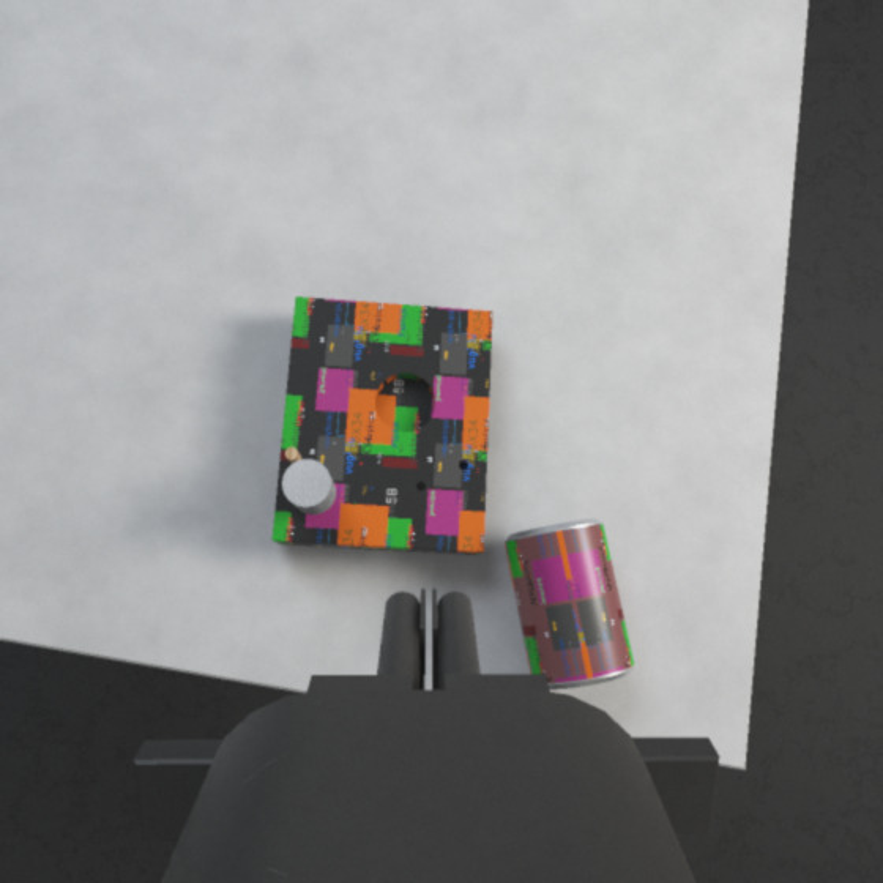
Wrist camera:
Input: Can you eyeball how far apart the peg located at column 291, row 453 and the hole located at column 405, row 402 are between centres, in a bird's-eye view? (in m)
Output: about 0.091 m
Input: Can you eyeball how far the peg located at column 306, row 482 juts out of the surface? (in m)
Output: about 0.049 m
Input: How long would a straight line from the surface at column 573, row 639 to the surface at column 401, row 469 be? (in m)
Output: about 0.170 m
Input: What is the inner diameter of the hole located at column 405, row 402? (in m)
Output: about 0.046 m
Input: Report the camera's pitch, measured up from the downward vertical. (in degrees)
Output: about 12 degrees
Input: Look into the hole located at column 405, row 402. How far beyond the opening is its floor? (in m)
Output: about 0.013 m
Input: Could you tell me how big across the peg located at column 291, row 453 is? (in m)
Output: about 0.009 m
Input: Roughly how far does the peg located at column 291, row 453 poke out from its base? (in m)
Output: about 0.021 m
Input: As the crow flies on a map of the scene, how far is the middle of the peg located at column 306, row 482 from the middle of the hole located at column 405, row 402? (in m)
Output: about 0.095 m
